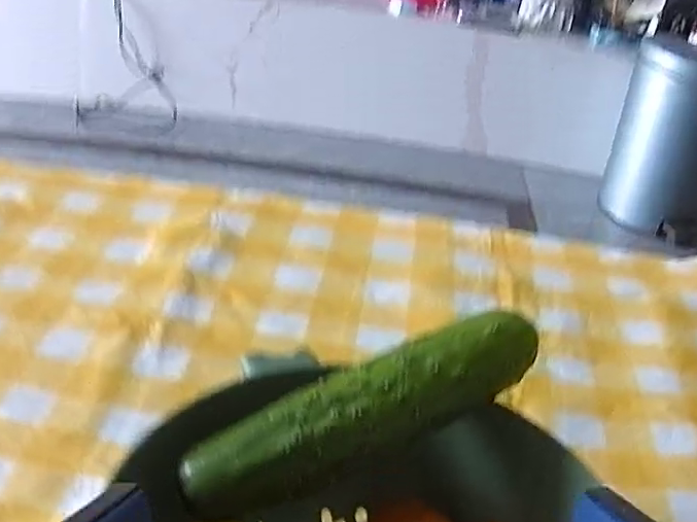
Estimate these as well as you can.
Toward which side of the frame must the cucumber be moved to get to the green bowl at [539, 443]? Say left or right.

Right

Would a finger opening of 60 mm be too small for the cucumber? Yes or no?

No

